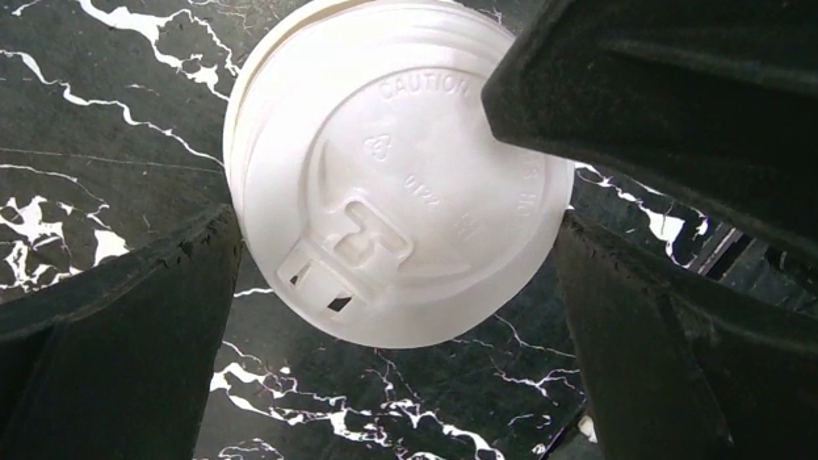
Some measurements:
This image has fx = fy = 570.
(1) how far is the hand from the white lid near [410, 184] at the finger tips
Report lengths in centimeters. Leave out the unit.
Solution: 2.2
